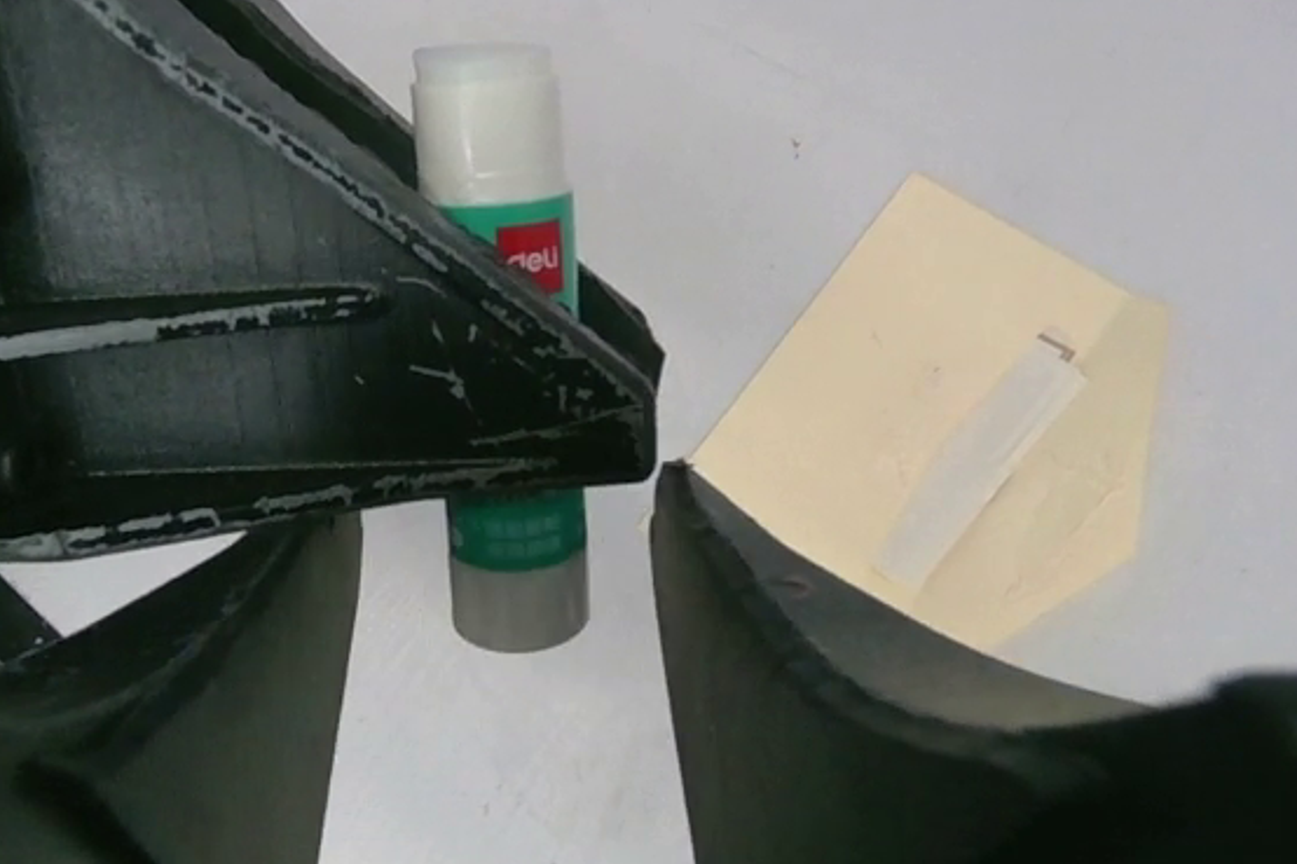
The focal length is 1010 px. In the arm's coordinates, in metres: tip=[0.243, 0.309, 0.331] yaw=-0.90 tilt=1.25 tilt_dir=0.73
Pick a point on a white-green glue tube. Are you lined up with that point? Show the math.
White-green glue tube: pixel (481, 94)
Spot straight below the gripper: (505, 487)
Error right in the picture ≈ 0.008 m, ignoring height (the point only appears left of the landing spot because of the viewpoint)
Error up in the picture ≈ 0.034 m
Picture right, in the arm's axes = (cos(yaw), sin(yaw)) = (cos(-0.90), sin(-0.90)) = (0.622, -0.783)
Picture up, in the arm's axes = (-sin(yaw), cos(yaw)) = (0.783, 0.622)
Move = error right · picture right + error up · picture up = 0.008 · (0.622, -0.783) + 0.034 · (0.783, 0.622) = (0.032, 0.015) m
Goal = tip + move = (0.243, 0.309) + (0.032, 0.015) = (0.275, 0.324) m
Length of the move = √(0.032² + 0.015²) = 0.035 m
Lined up (within 0.02 m)? 0.035 ≥ 0.02, so no
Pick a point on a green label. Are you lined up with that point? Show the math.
Green label: pixel (523, 532)
Spot straight below the gripper: (505, 487)
Error right in the picture ≈ 0.006 m
Error up in the picture ≈ -0.011 m
Picture right, in the arm's axes = (cos(yaw), sin(yaw)) = (cos(-0.90), sin(-0.90)) = (0.622, -0.783)
Picture up, in the arm's axes = (-sin(yaw), cos(yaw)) = (0.783, 0.622)
Move = error right · picture right + error up · picture up = 0.006 · (0.622, -0.783) + (-0.011) · (0.783, 0.622) = (-0.005, -0.012) m
Goal = tip + move = (0.243, 0.309) + (-0.005, -0.012) = (0.238, 0.297) m
Length of the move = √((-0.005)² + (-0.012)²) = 0.013 m
Lined up (within 0.02 m)? 0.013 < 0.02, so yes
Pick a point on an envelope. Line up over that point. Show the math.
Envelope: pixel (930, 441)
Spot straight below the gripper: (505, 487)
Error right in the picture ≈ 0.128 m
Error up in the picture ≈ 0.092 m
Picture right, in the arm's axes = (cos(yaw), sin(yaw)) = (cos(-0.90), sin(-0.90)) = (0.622, -0.783)
Picture up, in the arm's axes = (-sin(yaw), cos(yaw)) = (0.783, 0.622)
Move = error right · picture right + error up · picture up = 0.128 · (0.622, -0.783) + 0.092 · (0.783, 0.622) = (0.152, -0.043) m
Goal = tip + move = (0.243, 0.309) + (0.152, -0.043) = (0.395, 0.266) m
Length of the move = √(0.152² + (-0.043)²) = 0.158 m
Lined up already (within 0.02 m)? 0.158 ≥ 0.02, so no
